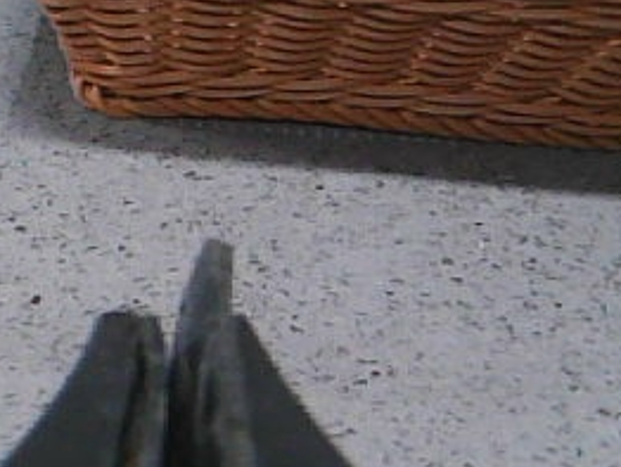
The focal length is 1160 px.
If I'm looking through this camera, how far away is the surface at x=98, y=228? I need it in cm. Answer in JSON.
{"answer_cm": 27.1}
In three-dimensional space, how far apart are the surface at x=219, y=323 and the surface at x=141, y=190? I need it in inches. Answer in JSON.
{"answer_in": 7.4}
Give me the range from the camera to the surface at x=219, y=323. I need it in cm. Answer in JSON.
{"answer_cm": 10.5}
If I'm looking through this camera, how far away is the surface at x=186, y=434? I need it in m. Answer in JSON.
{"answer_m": 0.098}
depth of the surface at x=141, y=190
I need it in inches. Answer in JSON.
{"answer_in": 11.3}
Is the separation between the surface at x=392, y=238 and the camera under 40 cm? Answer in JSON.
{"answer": true}
